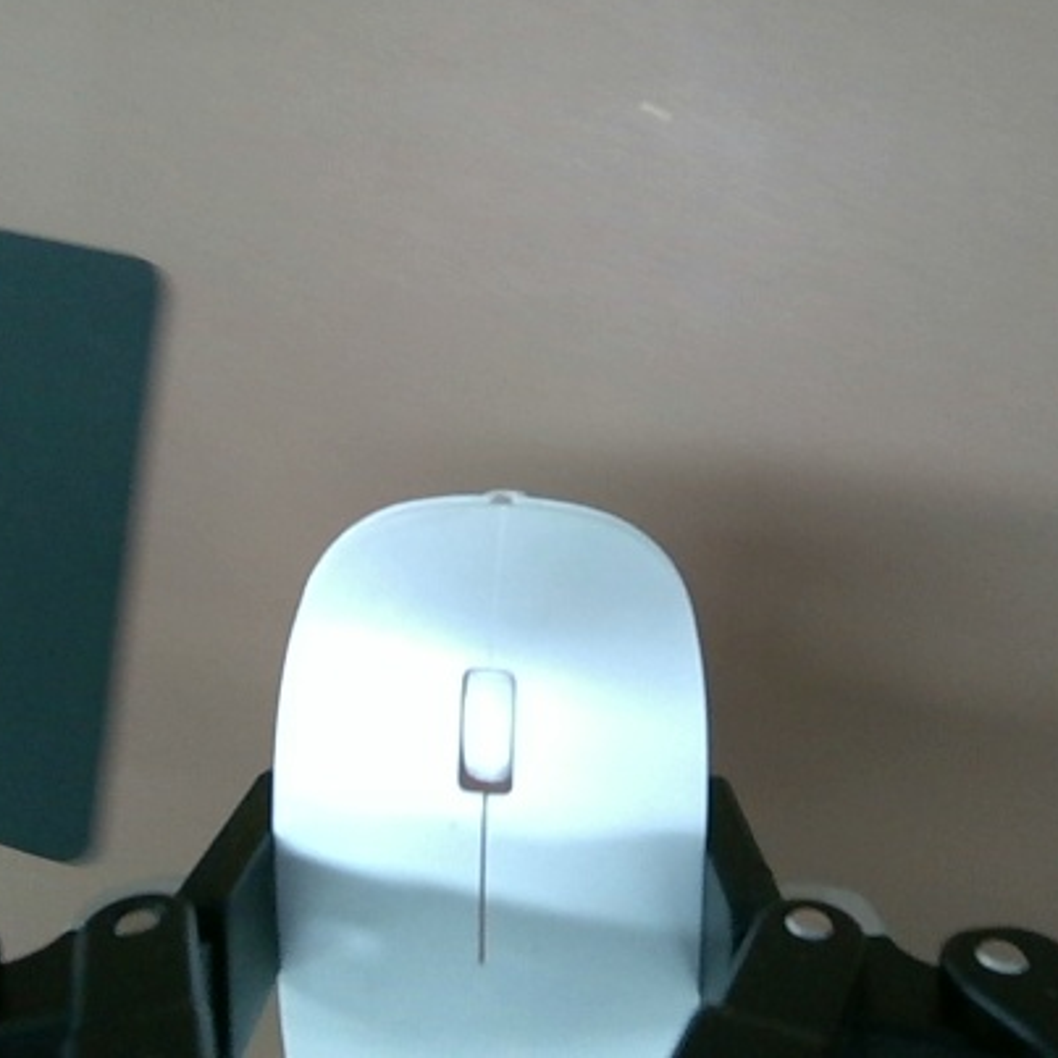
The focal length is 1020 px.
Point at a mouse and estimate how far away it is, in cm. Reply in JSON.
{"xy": [486, 820], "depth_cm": 14.1}
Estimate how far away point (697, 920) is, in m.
0.14
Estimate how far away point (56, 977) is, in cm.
10.7
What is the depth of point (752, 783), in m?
0.30
